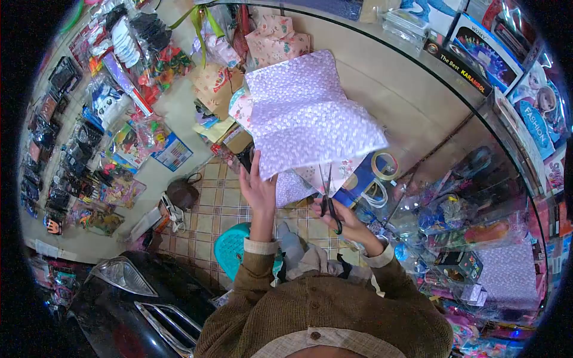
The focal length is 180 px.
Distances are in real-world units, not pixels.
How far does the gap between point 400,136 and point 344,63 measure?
30.4 centimetres

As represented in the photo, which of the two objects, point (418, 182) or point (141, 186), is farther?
point (141, 186)

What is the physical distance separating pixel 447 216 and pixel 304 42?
0.61 metres

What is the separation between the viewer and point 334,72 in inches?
20.81

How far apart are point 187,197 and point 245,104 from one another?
1.24 meters

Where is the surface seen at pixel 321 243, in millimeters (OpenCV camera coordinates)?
(176, 515, 1366)

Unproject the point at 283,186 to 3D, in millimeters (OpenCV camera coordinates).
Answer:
(-96, 54, 1146)

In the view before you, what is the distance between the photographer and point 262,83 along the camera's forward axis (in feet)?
1.89

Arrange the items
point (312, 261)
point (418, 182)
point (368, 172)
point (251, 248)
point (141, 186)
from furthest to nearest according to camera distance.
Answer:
point (141, 186)
point (368, 172)
point (418, 182)
point (312, 261)
point (251, 248)

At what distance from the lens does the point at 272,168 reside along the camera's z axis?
404mm

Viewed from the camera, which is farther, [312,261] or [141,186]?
[141,186]

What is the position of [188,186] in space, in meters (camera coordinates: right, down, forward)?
(-1.018, 0.084, 1.472)

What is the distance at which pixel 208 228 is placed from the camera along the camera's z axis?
1.43m

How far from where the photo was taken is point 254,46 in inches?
19.89

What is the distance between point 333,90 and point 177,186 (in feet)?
5.01

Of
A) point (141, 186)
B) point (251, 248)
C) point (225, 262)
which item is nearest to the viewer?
point (251, 248)

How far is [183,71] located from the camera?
0.73 m

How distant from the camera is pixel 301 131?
453 millimetres

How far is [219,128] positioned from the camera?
1.08 metres

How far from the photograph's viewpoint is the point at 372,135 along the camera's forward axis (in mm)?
408

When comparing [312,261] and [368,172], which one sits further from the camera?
[368,172]

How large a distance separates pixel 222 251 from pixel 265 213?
2.222 feet

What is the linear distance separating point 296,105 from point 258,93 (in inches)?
8.79
